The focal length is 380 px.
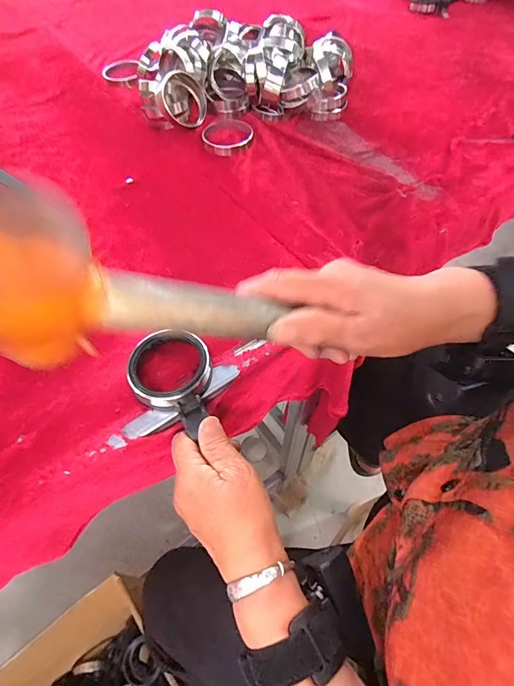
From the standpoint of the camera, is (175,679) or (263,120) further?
(263,120)

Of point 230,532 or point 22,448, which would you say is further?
point 22,448

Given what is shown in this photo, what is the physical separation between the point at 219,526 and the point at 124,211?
0.375 metres

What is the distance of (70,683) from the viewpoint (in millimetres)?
714

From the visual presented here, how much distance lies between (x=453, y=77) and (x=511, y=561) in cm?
73.4

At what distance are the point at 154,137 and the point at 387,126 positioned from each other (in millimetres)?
338

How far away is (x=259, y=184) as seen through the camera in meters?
0.481

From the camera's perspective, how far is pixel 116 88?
633mm

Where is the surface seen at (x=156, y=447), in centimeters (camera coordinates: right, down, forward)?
(-8.5, 8.8, 32.7)

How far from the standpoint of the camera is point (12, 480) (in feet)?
0.975

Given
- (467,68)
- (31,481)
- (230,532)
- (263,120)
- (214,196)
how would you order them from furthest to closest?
(467,68)
(263,120)
(214,196)
(31,481)
(230,532)

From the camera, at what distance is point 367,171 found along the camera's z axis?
491 mm

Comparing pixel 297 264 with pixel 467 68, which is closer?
pixel 297 264

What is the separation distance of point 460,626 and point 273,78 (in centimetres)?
62.4

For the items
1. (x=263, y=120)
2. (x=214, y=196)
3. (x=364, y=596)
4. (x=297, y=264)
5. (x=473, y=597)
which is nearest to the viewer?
(x=473, y=597)

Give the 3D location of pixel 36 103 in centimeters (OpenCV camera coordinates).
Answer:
(-35.5, -38.6, 61.7)

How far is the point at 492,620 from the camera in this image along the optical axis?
0.579 ft

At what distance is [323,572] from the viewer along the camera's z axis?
282 mm

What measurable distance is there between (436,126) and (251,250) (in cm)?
35.7

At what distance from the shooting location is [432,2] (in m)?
0.798

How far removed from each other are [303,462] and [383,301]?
83.1cm

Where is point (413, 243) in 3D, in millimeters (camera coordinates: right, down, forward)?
(172, -109, 419)

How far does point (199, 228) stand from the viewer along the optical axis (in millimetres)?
451
